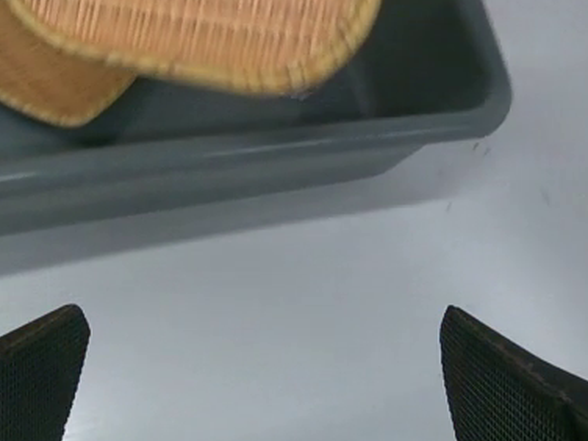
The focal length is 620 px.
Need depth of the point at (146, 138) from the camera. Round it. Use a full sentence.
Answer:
Along the camera's viewing axis, the point at (146, 138) is 51 centimetres out.
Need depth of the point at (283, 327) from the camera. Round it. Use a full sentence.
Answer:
Along the camera's viewing axis, the point at (283, 327) is 49 centimetres out.
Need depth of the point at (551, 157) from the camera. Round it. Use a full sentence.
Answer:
Along the camera's viewing axis, the point at (551, 157) is 65 centimetres out.
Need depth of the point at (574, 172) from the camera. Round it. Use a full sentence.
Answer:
Along the camera's viewing axis, the point at (574, 172) is 66 centimetres out.
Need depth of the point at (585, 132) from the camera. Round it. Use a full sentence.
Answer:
Along the camera's viewing axis, the point at (585, 132) is 68 centimetres out.
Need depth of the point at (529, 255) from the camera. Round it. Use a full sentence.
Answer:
Along the camera's viewing axis, the point at (529, 255) is 59 centimetres out.
